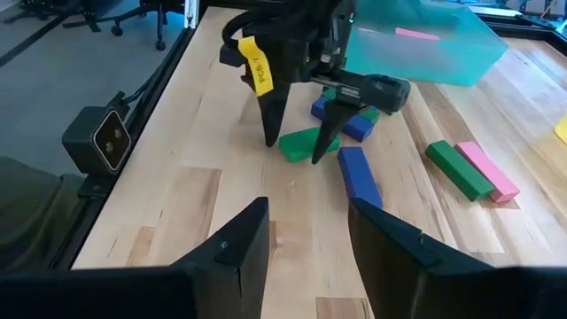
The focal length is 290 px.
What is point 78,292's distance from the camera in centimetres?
3.6

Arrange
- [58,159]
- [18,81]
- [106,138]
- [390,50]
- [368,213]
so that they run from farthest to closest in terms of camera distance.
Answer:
[18,81]
[58,159]
[390,50]
[106,138]
[368,213]

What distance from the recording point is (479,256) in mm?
252

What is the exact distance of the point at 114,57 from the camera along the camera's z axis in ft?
6.31

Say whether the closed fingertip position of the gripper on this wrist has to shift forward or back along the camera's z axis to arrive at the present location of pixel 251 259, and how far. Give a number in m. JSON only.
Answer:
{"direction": "back", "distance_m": 0.039}

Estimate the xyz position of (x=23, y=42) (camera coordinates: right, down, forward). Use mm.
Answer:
(-1801, -791, 1937)

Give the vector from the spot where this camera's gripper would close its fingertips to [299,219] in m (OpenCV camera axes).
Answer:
(-0.001, 0.035, 0.151)

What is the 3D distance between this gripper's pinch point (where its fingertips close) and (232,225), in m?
0.04

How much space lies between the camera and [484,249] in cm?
25.7

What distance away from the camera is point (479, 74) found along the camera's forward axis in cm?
43.8

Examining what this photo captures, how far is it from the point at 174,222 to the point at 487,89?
49.2 centimetres

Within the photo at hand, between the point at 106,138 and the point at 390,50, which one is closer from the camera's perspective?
the point at 106,138

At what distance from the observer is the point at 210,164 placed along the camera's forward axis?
11.59 inches

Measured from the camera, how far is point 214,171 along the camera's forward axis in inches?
11.36

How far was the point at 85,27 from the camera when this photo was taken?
7.108 feet

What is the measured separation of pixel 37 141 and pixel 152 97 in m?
1.44

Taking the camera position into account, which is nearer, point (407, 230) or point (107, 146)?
point (407, 230)

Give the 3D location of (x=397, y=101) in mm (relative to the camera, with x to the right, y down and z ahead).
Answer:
(84, -45, 223)

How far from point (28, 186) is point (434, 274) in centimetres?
33.5

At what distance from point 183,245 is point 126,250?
44 millimetres

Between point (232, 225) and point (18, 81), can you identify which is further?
point (18, 81)

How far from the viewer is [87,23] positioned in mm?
2218

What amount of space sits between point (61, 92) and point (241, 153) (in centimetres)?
185.0

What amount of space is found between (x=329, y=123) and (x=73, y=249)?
0.766ft

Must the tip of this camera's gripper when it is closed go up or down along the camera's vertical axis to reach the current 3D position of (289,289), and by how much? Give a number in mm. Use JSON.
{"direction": "down", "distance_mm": 80}

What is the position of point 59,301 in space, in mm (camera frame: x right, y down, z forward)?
(-29, 18, 36)

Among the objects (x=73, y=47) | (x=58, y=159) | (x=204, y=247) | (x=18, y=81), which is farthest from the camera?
(x=73, y=47)
